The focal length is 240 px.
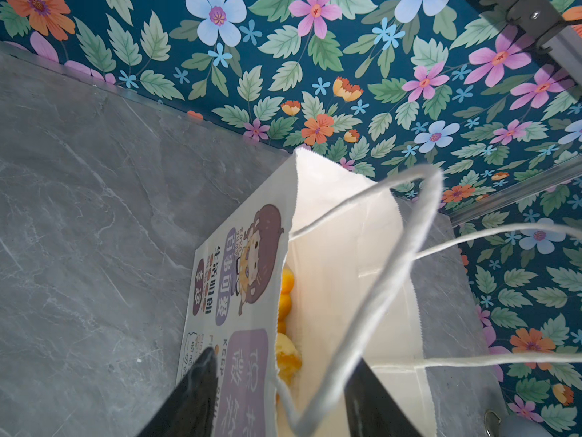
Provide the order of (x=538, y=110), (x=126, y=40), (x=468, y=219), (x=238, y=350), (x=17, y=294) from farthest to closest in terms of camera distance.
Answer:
(x=468, y=219) → (x=538, y=110) → (x=126, y=40) → (x=17, y=294) → (x=238, y=350)

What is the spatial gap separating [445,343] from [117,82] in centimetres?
87.1

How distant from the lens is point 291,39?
1.295ft

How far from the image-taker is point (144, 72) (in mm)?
439

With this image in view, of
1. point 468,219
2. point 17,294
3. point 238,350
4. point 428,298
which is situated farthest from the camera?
point 468,219

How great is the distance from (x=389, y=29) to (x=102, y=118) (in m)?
0.489

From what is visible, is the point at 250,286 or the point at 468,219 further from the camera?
the point at 468,219

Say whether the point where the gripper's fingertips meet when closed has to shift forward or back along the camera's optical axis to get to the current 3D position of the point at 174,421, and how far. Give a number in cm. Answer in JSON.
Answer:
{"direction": "back", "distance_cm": 3.4}

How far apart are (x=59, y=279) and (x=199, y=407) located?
13.90 inches

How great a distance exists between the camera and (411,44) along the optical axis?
15.69 inches

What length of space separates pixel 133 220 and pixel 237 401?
1.072ft

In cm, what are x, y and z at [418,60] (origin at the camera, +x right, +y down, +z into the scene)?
(21.4, -24.9, 41.7)

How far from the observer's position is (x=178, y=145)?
45.5 cm

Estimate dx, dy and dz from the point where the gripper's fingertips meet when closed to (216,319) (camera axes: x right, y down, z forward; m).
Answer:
(-0.064, 0.033, 0.120)

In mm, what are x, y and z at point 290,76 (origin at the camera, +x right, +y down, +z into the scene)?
(-3, -241, 444)

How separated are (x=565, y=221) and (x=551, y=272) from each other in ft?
0.400

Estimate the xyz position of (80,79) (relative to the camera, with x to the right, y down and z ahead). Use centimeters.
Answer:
(-37.0, -22.9, 41.9)

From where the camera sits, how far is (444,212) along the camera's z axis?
82.8 cm

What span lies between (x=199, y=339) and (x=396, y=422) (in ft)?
0.807

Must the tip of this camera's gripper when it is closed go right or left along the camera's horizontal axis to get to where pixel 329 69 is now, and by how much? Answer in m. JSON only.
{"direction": "right", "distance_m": 0.069}

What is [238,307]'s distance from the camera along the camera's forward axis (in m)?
0.175

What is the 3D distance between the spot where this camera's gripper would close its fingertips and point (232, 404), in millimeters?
76

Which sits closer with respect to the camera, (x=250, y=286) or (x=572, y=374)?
(x=250, y=286)

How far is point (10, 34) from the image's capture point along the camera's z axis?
0.387 metres

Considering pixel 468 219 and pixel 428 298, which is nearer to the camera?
pixel 428 298

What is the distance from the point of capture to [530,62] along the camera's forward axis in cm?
41.7

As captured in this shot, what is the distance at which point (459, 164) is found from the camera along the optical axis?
0.636m
